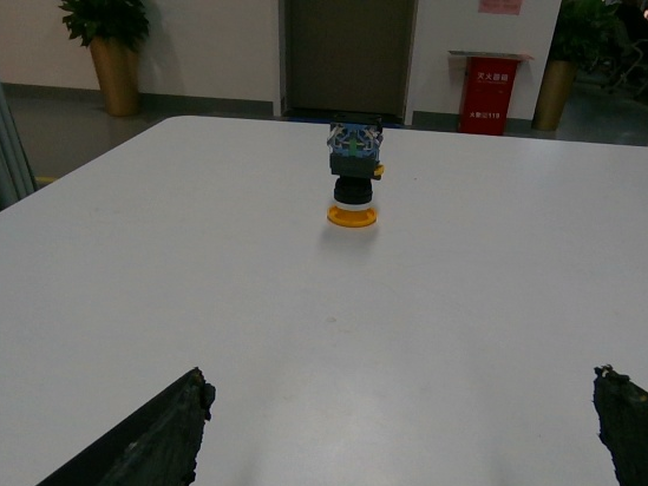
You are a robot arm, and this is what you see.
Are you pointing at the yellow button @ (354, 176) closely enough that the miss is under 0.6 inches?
no
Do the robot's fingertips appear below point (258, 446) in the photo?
no
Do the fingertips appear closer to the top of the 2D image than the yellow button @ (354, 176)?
no
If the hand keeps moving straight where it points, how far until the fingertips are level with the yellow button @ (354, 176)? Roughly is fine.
10 inches
